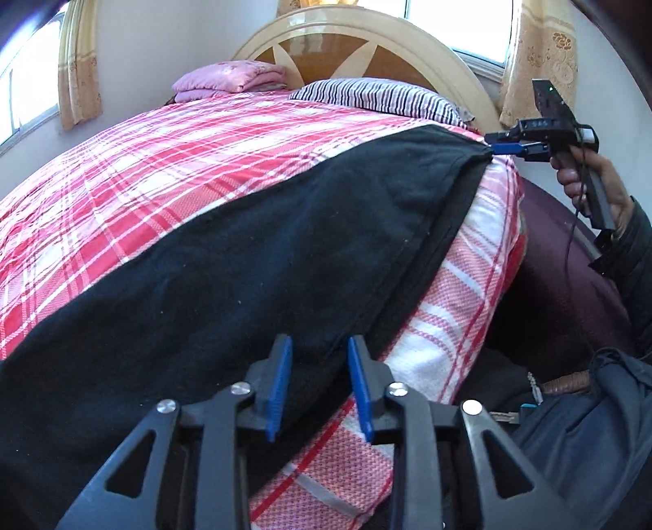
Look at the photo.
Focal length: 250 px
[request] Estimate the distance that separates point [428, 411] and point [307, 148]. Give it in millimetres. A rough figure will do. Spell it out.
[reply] Three hundred twenty-four millimetres.
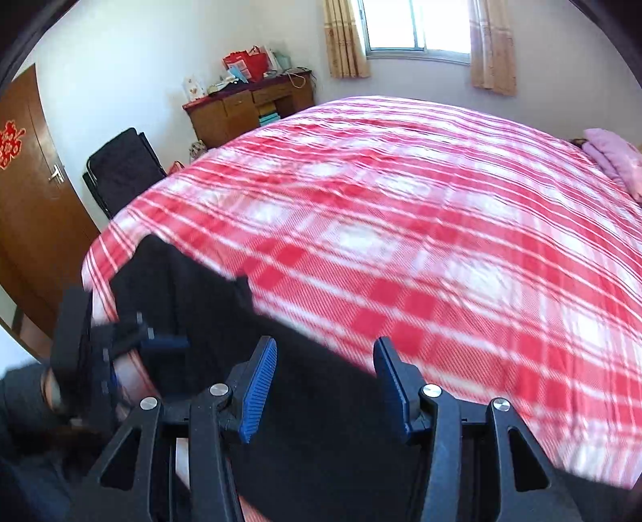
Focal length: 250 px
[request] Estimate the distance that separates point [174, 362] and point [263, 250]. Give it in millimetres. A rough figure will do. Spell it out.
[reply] One hundred eighty-two millimetres.
